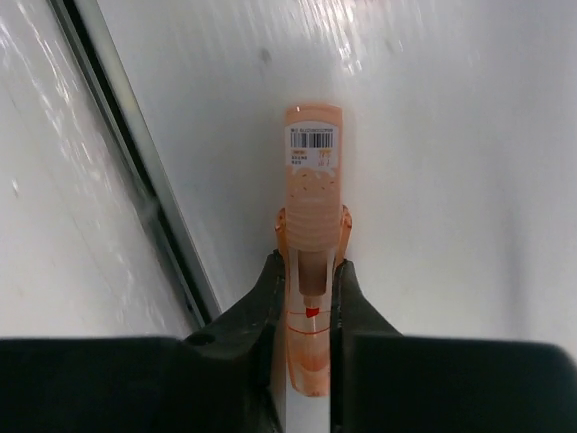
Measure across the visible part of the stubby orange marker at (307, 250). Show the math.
Real size ≈ 2.4 cm
Endpoints: (279, 250), (345, 250)
Size in the image = 345 − 279 = 66 px
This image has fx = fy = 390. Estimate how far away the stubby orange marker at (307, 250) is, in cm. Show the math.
Distance from the camera = focal length × real size ÷ size in the image = 390 × 2.4 ÷ 66 = 14.2 cm
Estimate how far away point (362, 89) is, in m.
0.13
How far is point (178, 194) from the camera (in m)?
0.14
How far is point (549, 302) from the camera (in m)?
0.17
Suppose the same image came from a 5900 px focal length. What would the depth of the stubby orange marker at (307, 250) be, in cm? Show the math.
Distance from the camera = focal length × real size ÷ size in the image = 5900 × 2.4 ÷ 66 = 214.5 cm
